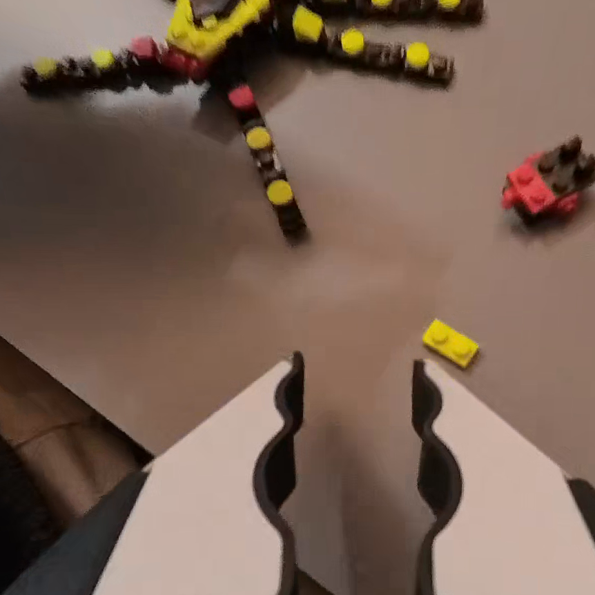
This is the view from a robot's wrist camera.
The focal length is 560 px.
I'd like the distance from the camera to the surface at (51,382). Reply in plain English. It's about 23.9 cm away.
Determine the distance from the surface at (362,32) to the surface at (141,108). Reply in plain English. Just about 8.7 cm.
Camera distance of the surface at (392,23)? Reply in plain English. The camera is 22.7 cm from the surface at (392,23).
Need to know the nearer one: the surface at (397,273) or the surface at (141,108). Reply in plain English. The surface at (397,273) is closest.
How far off is the surface at (159,444) from whoever took this picture? Reply in plain English. Depth: 17.9 cm.
From this vantage point, how far off is the surface at (32,76)? Reply in plain English. Estimated at 24.9 cm.
